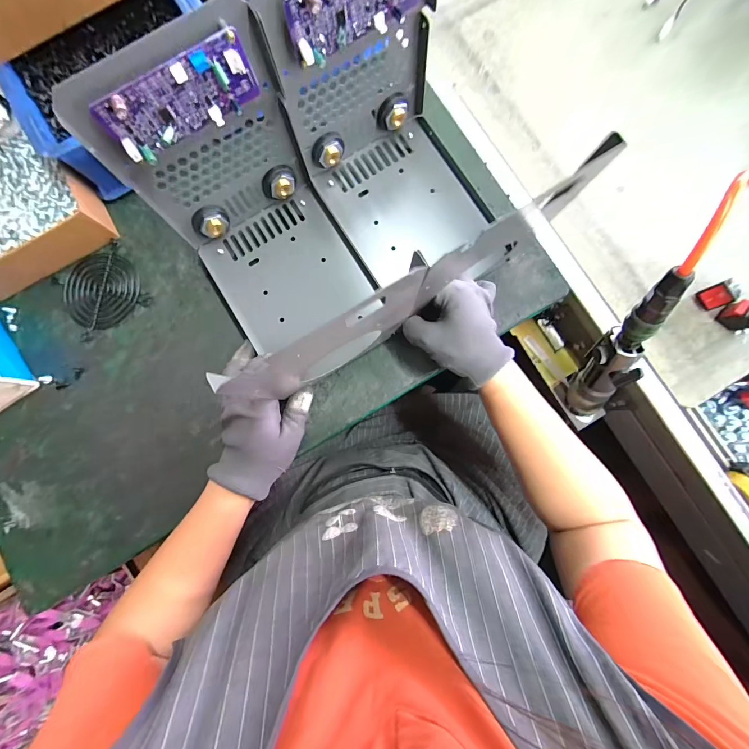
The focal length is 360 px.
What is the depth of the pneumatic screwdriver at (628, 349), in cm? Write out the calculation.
Edge pixels: (694, 273), (571, 411)
Actual span across the view ≈ 19.2 cm
Apparent span = sqrt((694 - 571)^2 + (411 - 273)^2) = 185 px
Distance = focal length * actual span / apparent span = 360 * 19.2 / 185 = 37.4 cm
